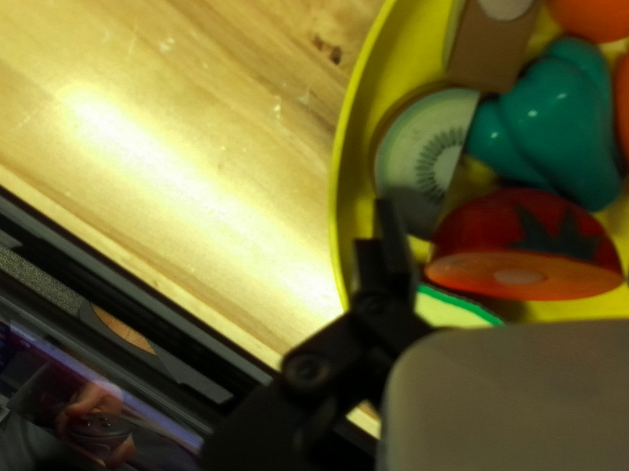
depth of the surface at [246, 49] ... 16 cm.
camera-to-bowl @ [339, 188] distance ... 15 cm.
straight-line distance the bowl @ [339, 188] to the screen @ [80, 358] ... 12 cm.
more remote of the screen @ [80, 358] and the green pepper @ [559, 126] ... The screen.
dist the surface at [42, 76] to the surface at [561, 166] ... 18 cm.
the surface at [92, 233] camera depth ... 18 cm.
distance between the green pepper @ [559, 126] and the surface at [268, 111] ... 9 cm.
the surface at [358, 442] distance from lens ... 21 cm.
